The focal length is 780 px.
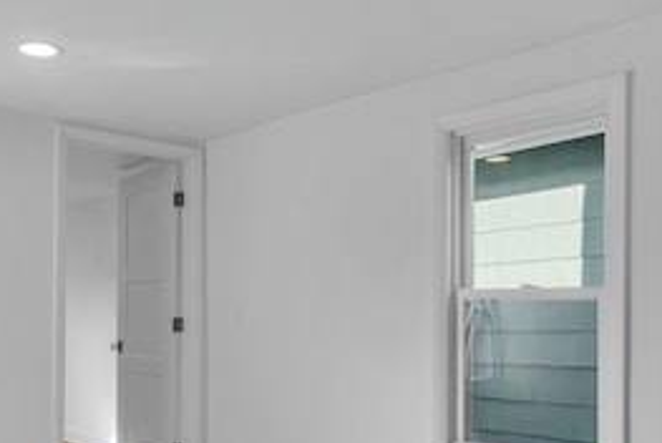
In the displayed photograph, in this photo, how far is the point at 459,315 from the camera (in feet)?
11.4

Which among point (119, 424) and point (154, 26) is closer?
point (154, 26)

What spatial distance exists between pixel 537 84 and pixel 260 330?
198cm

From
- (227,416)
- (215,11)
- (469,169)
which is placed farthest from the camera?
(227,416)

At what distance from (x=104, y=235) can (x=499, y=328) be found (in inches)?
178

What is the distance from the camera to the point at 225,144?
4.68m

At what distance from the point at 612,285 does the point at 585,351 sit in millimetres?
315

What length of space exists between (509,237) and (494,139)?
43 centimetres

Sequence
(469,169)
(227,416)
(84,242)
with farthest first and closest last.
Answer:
(84,242), (227,416), (469,169)

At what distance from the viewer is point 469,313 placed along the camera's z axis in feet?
11.4

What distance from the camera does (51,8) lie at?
272cm

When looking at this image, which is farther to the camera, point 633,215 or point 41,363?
point 41,363

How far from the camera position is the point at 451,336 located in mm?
3459

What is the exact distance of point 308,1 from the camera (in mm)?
2737

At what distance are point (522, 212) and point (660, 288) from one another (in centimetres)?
72

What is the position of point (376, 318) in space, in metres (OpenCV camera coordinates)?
(0.21, 0.47, 3.69)

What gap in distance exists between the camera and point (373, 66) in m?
3.44

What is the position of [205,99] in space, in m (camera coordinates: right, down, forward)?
(-0.62, -0.58, 3.86)

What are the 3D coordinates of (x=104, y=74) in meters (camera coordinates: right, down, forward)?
(-0.99, -0.62, 3.42)

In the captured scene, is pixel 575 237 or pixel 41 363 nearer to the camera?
pixel 575 237

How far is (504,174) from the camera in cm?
344

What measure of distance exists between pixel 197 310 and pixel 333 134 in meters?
1.45

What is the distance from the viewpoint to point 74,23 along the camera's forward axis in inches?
112
